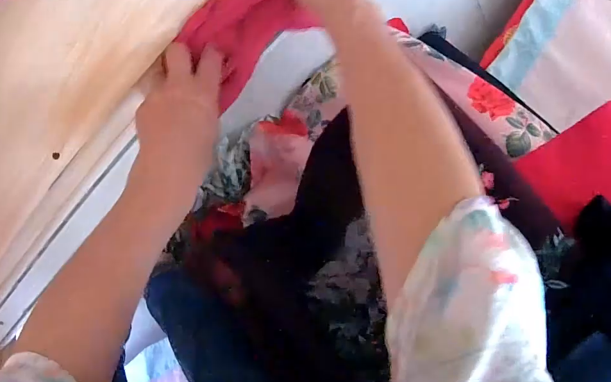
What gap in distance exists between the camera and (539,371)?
0.508ft

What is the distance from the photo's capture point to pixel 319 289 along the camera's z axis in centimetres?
39.9

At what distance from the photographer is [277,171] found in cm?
55.9

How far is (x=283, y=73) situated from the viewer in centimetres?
57.6

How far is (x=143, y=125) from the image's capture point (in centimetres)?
29.7

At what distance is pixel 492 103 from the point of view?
448 mm

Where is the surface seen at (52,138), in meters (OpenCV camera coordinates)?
(-0.241, -0.044, 0.321)

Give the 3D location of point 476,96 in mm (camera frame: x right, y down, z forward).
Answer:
(219, -109, 457)

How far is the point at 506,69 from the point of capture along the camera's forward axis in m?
0.568

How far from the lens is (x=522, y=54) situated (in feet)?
1.813

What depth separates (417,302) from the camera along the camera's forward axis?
19.2 centimetres

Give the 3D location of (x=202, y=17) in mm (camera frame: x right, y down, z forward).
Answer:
(-89, -152, 315)
